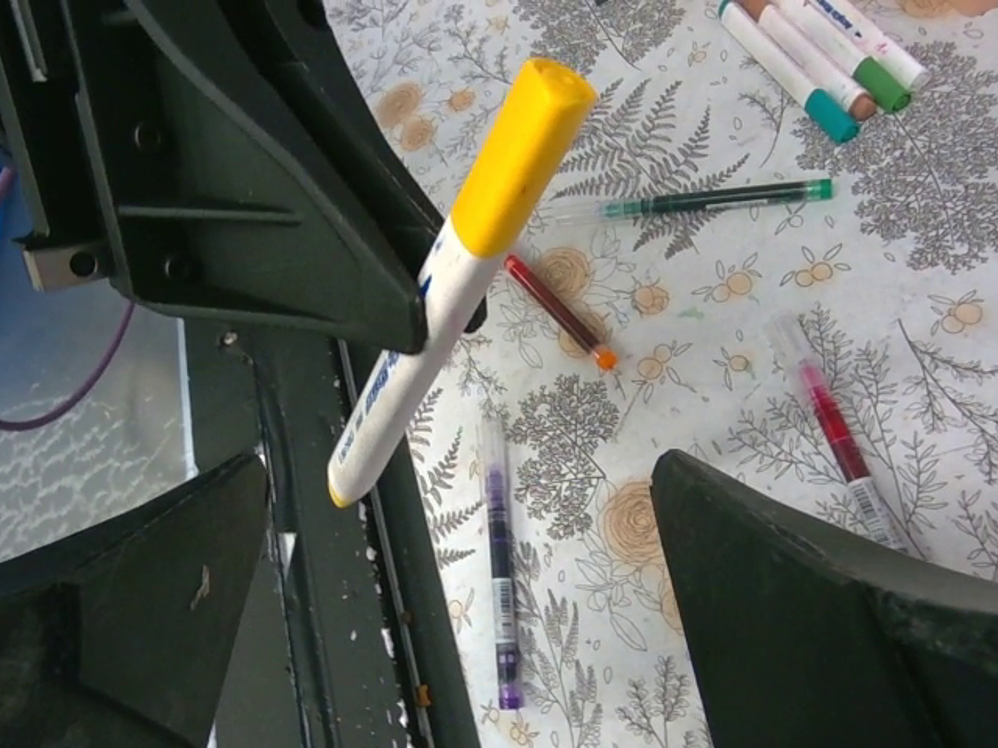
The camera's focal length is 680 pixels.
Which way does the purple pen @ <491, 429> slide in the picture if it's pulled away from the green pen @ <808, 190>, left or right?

left

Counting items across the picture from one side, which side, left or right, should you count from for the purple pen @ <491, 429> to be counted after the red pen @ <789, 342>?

right

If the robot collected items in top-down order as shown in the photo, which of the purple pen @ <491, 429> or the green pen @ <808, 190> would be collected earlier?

the green pen

